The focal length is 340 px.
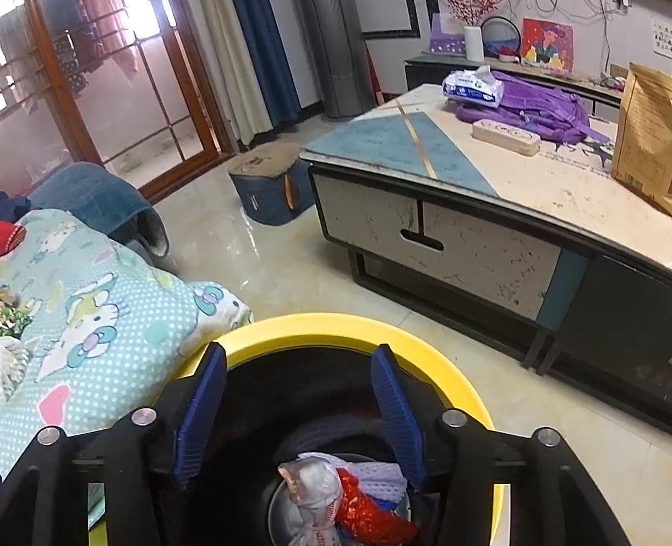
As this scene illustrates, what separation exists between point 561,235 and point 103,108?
2.117 m

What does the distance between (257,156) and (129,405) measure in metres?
1.247

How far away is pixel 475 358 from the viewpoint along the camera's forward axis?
2.508ft

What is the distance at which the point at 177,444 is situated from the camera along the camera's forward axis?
69 millimetres

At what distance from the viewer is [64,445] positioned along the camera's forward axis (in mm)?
54

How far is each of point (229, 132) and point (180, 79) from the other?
49.1cm

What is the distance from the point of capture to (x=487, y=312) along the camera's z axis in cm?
77.0

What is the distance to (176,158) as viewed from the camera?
192.7 centimetres

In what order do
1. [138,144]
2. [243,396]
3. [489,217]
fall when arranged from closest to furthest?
[243,396] → [489,217] → [138,144]

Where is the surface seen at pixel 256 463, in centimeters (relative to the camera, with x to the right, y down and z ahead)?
(-8.8, 22.4, 34.2)

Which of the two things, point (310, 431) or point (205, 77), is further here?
point (205, 77)

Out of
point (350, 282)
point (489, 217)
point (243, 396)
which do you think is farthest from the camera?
point (350, 282)

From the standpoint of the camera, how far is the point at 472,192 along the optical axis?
53.2 cm

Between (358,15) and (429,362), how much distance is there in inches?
93.76

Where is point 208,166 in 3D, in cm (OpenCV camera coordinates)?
(-81.6, -69.4, 200.3)

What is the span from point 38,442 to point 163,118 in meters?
2.199

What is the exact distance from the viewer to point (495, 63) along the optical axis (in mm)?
1345

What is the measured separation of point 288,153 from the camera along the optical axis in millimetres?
1275

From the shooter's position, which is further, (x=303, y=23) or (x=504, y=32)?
(x=303, y=23)

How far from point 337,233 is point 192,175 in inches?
58.12

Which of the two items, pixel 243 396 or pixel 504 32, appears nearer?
pixel 243 396

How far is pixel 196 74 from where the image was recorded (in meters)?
1.717

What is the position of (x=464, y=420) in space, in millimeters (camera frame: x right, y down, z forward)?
(34, 38, 77)
